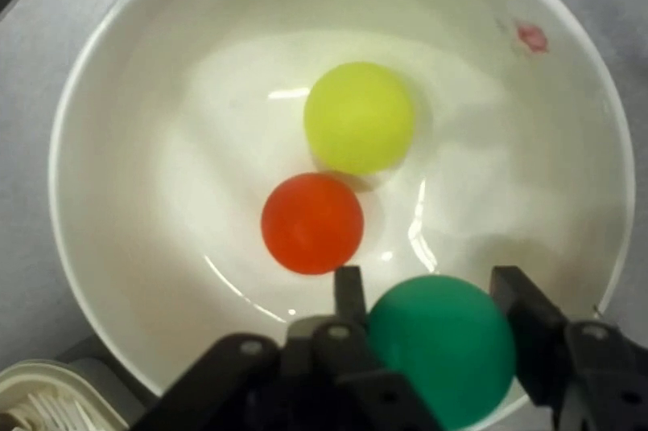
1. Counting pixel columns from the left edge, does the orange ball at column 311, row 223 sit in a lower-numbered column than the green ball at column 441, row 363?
Yes
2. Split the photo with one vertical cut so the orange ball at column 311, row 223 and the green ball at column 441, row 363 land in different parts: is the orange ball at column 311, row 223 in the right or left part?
Left
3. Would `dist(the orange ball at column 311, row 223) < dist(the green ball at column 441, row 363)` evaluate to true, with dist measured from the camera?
No
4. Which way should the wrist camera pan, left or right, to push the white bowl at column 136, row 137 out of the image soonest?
Right
